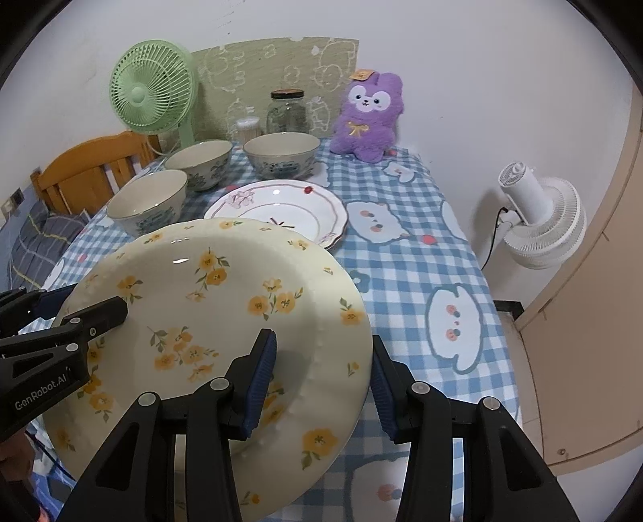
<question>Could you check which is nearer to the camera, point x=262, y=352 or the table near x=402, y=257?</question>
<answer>Point x=262, y=352</answer>
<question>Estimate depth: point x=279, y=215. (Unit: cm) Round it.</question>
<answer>About 33 cm</answer>
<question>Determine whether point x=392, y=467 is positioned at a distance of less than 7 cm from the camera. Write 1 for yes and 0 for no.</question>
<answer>0</answer>
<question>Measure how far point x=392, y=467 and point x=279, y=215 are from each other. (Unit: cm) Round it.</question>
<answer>About 31 cm</answer>
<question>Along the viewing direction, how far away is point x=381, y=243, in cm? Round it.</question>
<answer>About 30 cm</answer>
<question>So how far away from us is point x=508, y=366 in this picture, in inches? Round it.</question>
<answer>About 8 in</answer>
